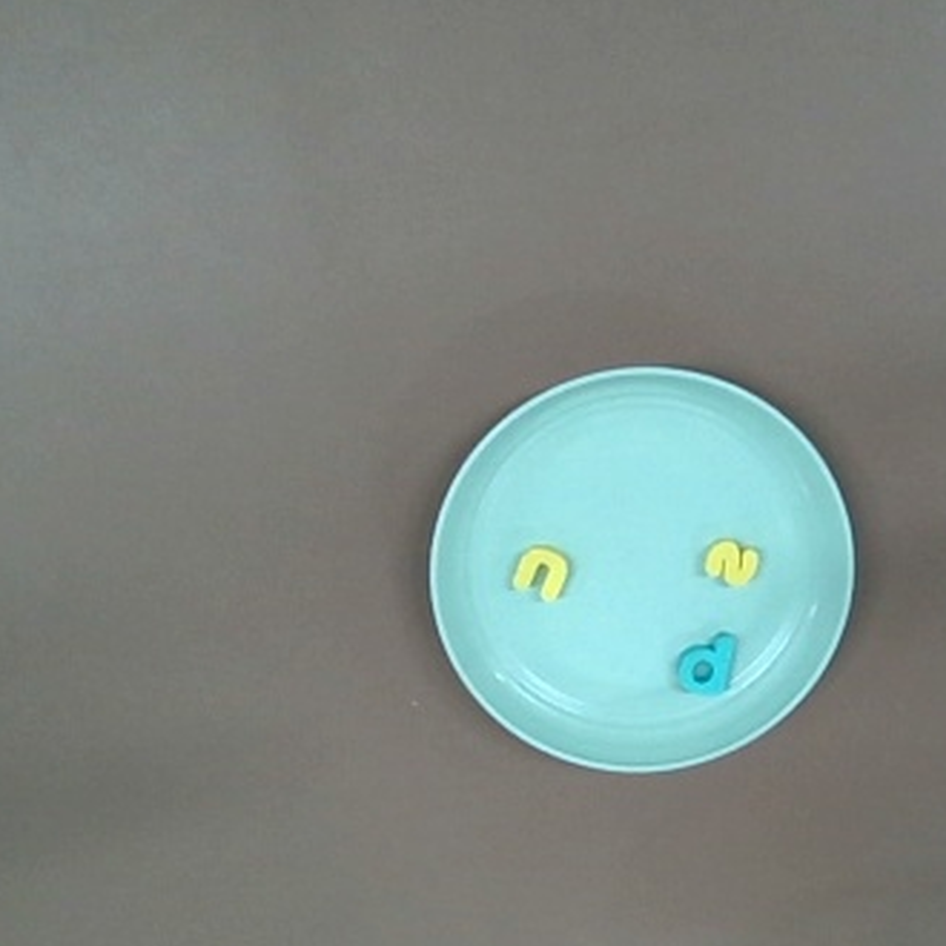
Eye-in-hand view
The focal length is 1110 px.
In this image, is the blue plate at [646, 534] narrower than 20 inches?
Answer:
Yes.
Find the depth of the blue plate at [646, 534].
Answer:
21.0 inches.
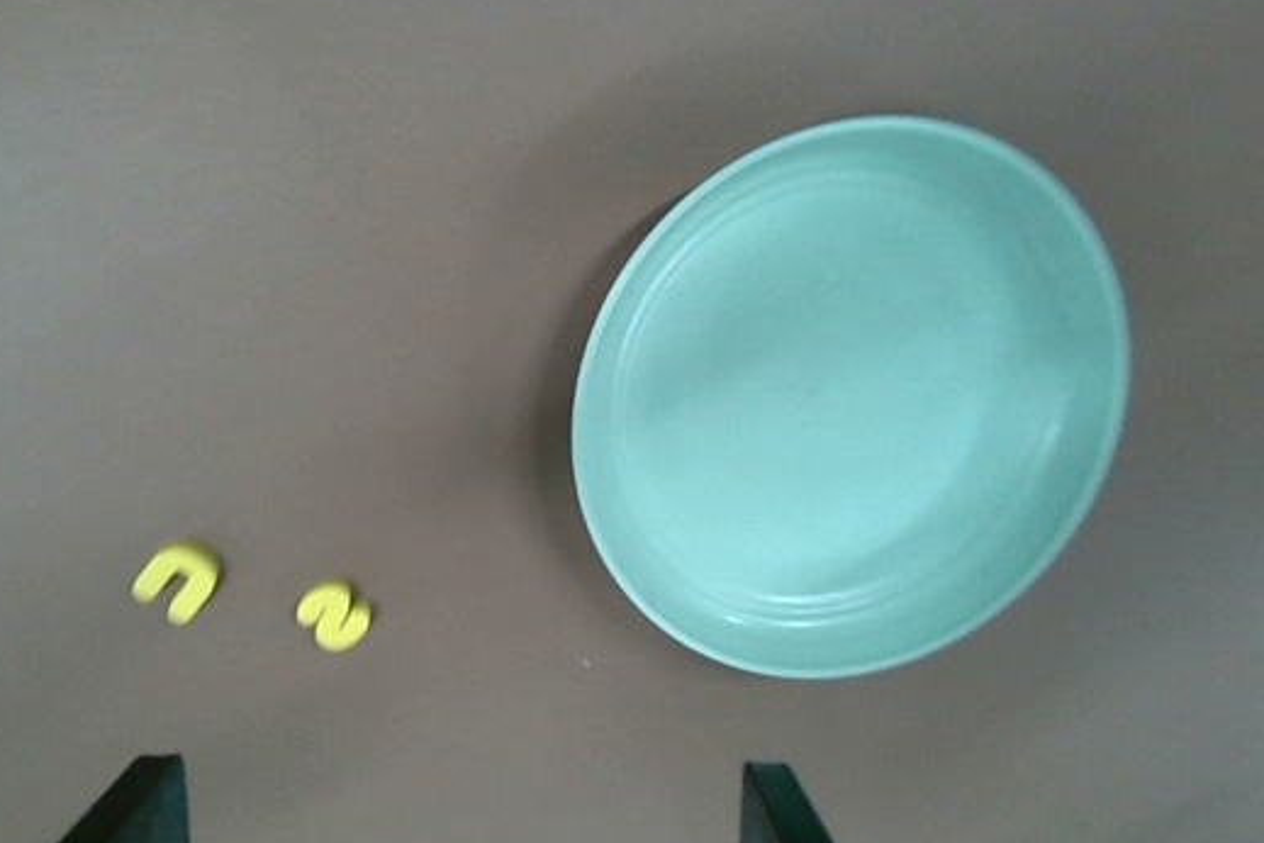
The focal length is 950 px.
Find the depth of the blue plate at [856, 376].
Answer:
13.4 inches.
